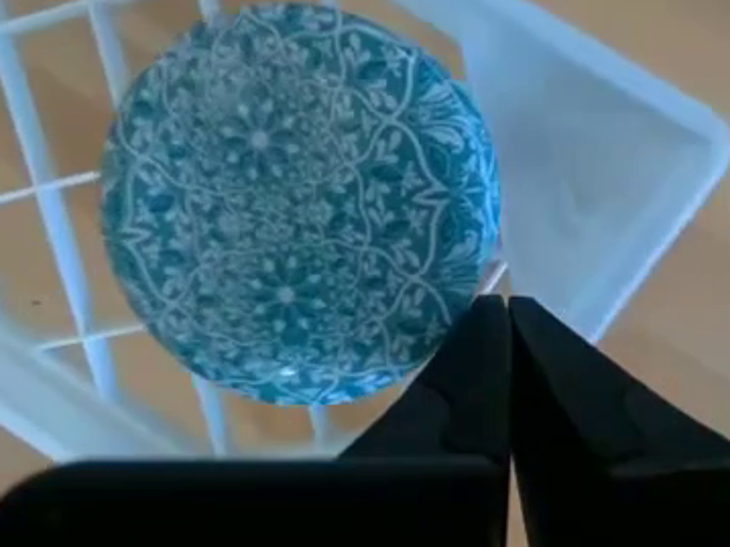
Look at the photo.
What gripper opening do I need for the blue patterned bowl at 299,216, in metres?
0.062 m.
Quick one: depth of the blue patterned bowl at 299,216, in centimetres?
10.1 cm.
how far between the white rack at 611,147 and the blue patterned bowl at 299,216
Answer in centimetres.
6.1 cm.
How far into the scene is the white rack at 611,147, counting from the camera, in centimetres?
12.7 cm.
